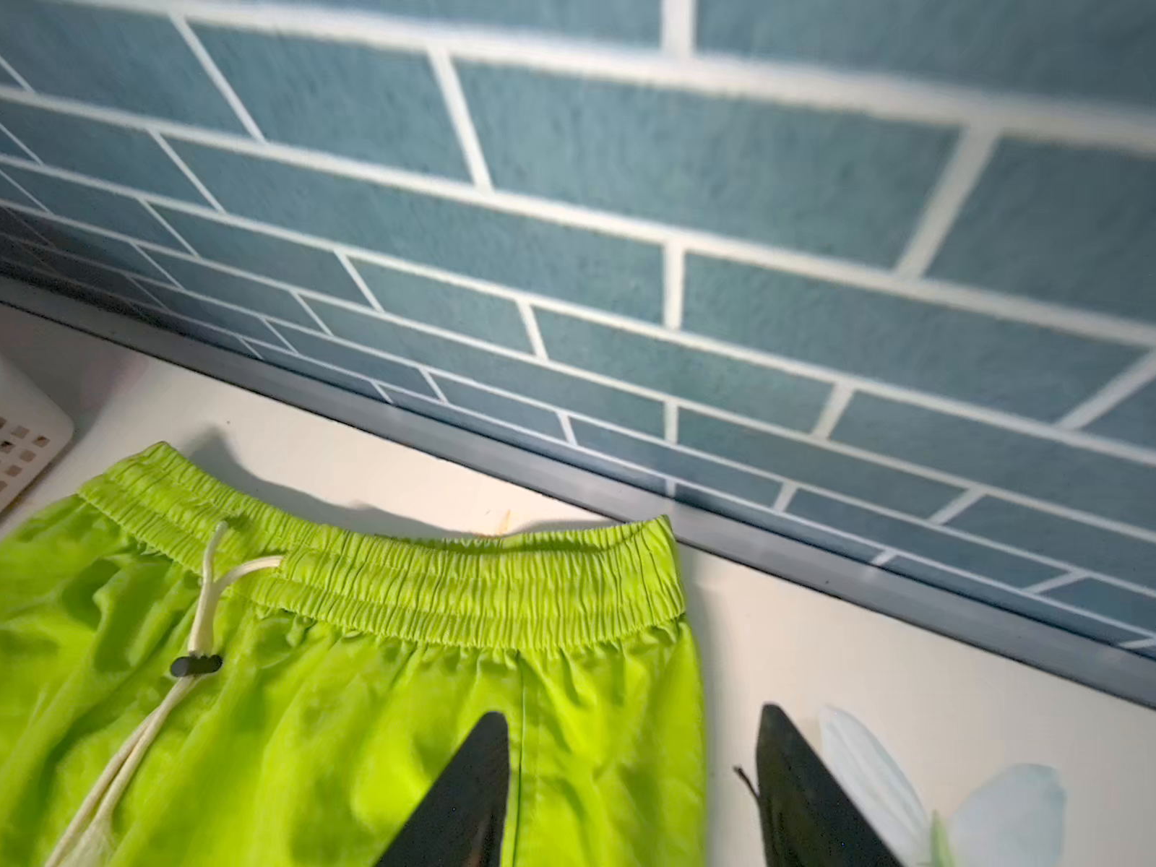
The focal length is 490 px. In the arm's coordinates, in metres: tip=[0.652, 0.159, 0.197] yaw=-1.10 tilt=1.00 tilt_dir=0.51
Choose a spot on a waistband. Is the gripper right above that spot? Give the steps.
Waistband: pixel (570, 588)
Spot straight below the gripper: (635, 744)
Error right in the picture ≈ -0.030 m
Error up in the picture ≈ 0.061 m
Picture right, in the arm's axes = (cos(yaw), sin(yaw)) = (cos(-1.10), sin(-1.10)) = (0.454, -0.891)
Picture up, in the arm's axes = (-sin(yaw), cos(yaw)) = (0.891, 0.454)
Move = error right × picture right + error up × picture up = -0.030 × (0.454, -0.891) + 0.061 × (0.891, 0.454) = (0.041, 0.054) m
Target = tip + move = (0.652, 0.159) + (0.041, 0.054) = (0.693, 0.213) m
Distance to move = √(0.041² + 0.054²) = 0.068 m
Lined up (within 0.02 m)? 0.068 ≥ 0.02, so no
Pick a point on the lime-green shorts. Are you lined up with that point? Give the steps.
Lime-green shorts: pixel (382, 639)
Spot straight below the gripper: (635, 744)
Error right in the picture ≈ -0.124 m
Error up in the picture ≈ 0.043 m
Picture right, in the arm's axes = (cos(yaw), sin(yaw)) = (cos(-1.10), sin(-1.10)) = (0.454, -0.891)
Picture up, in the arm's axes = (-sin(yaw), cos(yaw)) = (0.891, 0.454)
Move = error right × picture right + error up × picture up = -0.124 × (0.454, -0.891) + 0.043 × (0.891, 0.454) = (-0.018, 0.130) m
Target = tip + move = (0.652, 0.159) + (-0.018, 0.130) = (0.634, 0.289) m
Distance to move = √((-0.018)² + 0.130²) = 0.131 m
Lined up (within 0.02 m)? 0.131 ≥ 0.02, so no
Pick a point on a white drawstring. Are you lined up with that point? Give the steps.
White drawstring: pixel (194, 666)
Spot straight below the gripper: (635, 744)
Error right in the picture ≈ -0.205 m
Error up in the picture ≈ 0.031 m
Picture right, in the arm's axes = (cos(yaw), sin(yaw)) = (cos(-1.10), sin(-1.10)) = (0.454, -0.891)
Picture up, in the arm's axes = (-sin(yaw), cos(yaw)) = (0.891, 0.454)
Move = error right × picture right + error up × picture up = -0.205 × (0.454, -0.891) + 0.031 × (0.891, 0.454) = (-0.065, 0.197) m
Target = tip + move = (0.652, 0.159) + (-0.065, 0.197) = (0.587, 0.356) m
Distance to move = √((-0.065)² + 0.197²) = 0.207 m
Lined up (within 0.02 m)? 0.207 ≥ 0.02, so no
